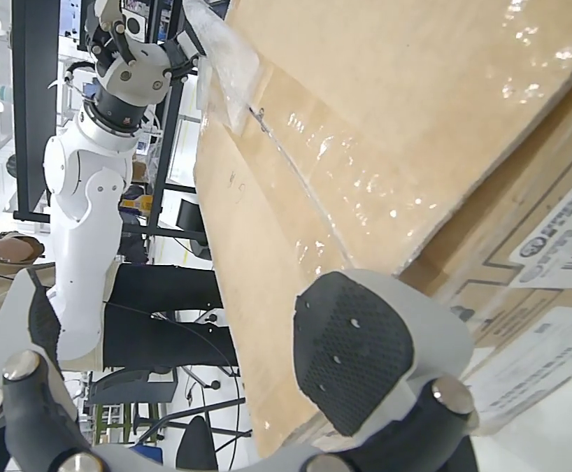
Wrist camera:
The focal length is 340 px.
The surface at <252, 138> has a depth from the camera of 8.7 in.
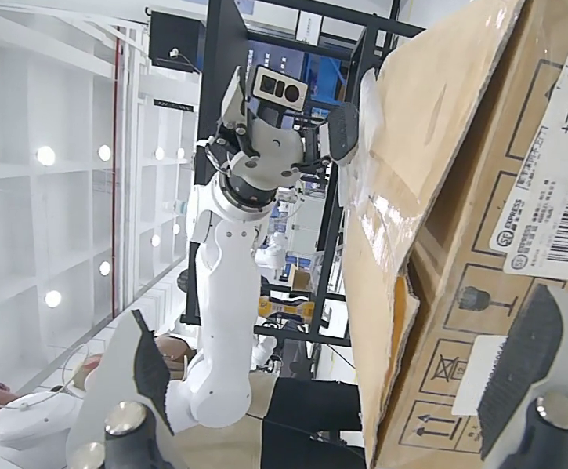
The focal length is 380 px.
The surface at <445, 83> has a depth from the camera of 6.7 in.
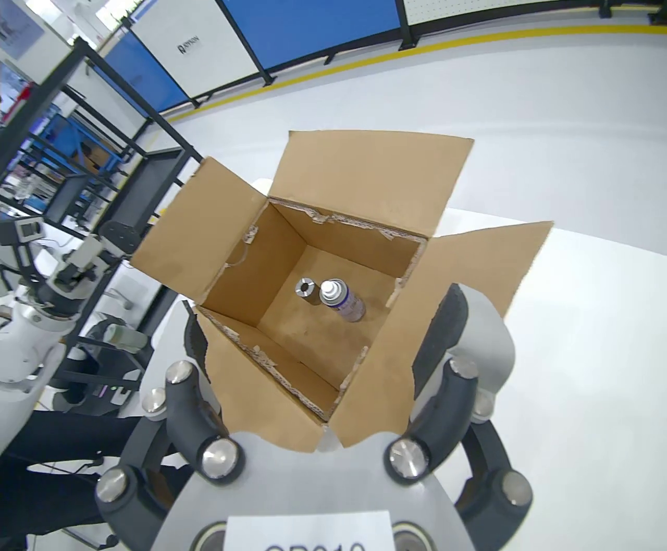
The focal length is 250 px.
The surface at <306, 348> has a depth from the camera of 18.2 in.
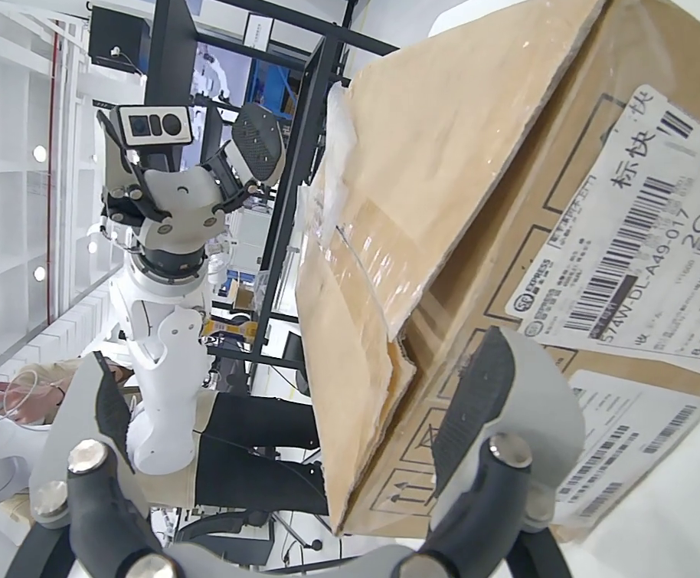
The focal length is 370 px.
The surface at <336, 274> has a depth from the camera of 10.4 in.
